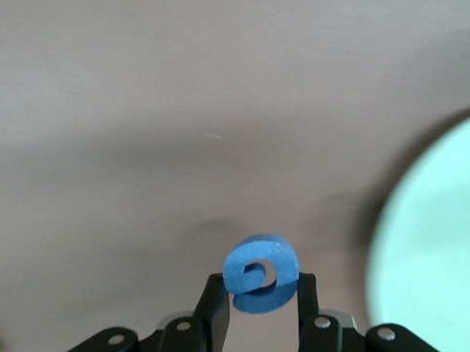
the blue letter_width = 1.2 in
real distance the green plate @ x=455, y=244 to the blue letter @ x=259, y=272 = 5.1 in
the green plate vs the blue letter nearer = The blue letter
